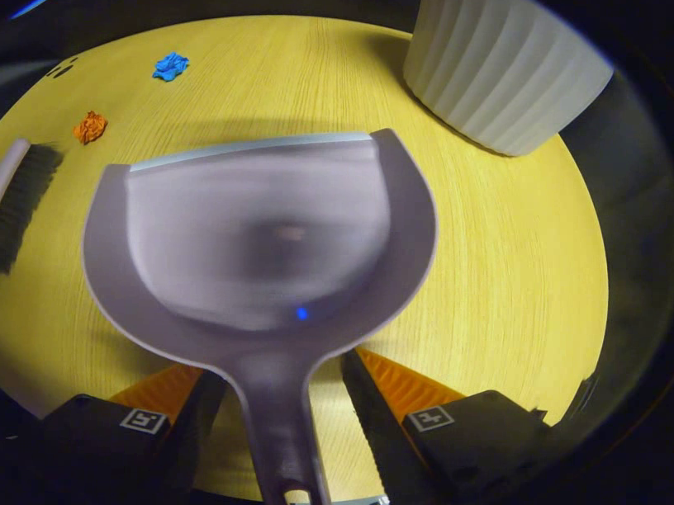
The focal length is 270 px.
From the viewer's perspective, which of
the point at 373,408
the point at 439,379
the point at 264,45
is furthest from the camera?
the point at 264,45

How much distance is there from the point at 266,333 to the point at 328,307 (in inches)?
1.56

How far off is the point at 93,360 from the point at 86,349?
0.44 inches

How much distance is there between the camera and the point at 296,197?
0.164m

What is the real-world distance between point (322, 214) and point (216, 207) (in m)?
0.068

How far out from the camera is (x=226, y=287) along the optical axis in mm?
144

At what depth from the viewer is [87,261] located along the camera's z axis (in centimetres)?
9.5

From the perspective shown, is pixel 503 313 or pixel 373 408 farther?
pixel 503 313

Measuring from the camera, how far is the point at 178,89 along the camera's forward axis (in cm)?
18.6

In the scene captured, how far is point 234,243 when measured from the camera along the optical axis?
0.151 m

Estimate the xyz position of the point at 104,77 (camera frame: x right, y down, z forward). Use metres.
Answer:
(-0.306, -0.285, 0.174)

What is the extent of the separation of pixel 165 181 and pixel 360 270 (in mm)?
148

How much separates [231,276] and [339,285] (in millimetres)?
64

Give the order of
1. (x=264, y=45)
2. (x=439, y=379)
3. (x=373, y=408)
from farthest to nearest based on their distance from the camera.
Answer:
(x=264, y=45) > (x=439, y=379) > (x=373, y=408)

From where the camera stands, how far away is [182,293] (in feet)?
0.451

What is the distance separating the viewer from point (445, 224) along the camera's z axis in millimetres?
188

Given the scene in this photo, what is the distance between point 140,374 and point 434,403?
17.1 cm

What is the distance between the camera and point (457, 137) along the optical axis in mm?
223

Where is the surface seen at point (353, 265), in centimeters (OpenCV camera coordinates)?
(1.1, 0.9, 16.2)

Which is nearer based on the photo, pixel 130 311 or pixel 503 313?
pixel 130 311

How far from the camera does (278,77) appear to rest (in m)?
0.209

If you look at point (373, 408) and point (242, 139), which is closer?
point (373, 408)

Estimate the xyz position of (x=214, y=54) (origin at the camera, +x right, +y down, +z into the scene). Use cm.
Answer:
(-13.5, -28.2, 21.2)
